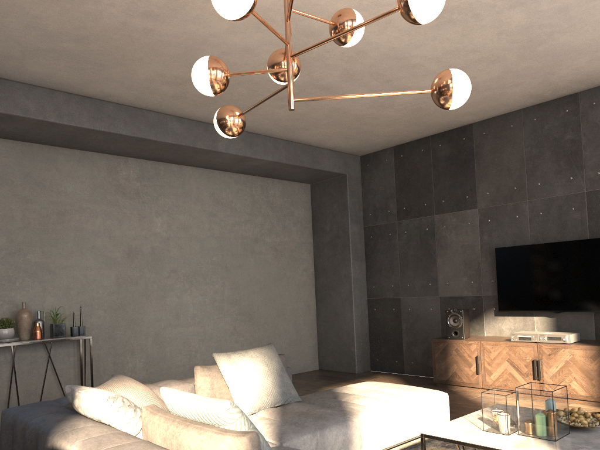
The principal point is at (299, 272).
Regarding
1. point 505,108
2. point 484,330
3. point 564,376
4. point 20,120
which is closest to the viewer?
point 20,120

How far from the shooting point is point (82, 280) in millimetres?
5400

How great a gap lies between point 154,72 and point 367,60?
70.4 inches

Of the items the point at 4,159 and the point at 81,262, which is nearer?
the point at 4,159

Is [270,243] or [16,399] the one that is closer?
[16,399]

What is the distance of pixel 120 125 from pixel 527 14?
3.63 meters

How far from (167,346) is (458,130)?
431cm

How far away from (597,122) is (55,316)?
18.6 ft

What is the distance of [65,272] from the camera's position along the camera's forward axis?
5290 mm

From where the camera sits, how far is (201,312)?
20.8 ft

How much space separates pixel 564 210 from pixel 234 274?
3.89m

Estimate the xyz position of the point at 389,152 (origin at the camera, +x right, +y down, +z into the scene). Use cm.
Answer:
(122, -162, 700)

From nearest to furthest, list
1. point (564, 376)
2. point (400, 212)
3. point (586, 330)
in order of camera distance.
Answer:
point (564, 376) < point (586, 330) < point (400, 212)

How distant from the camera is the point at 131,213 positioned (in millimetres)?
5809

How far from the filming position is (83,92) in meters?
4.70

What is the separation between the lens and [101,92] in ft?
15.5

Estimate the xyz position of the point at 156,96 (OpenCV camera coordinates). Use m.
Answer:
(-1.36, -1.66, 4.88)

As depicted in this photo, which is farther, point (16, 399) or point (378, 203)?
point (378, 203)

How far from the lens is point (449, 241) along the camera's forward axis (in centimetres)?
634

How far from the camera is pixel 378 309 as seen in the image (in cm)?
717

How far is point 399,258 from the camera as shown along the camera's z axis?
6897 millimetres

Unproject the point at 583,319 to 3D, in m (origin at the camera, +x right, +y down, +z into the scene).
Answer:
(2.86, 0.47, 5.23)

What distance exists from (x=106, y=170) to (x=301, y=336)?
11.3 ft
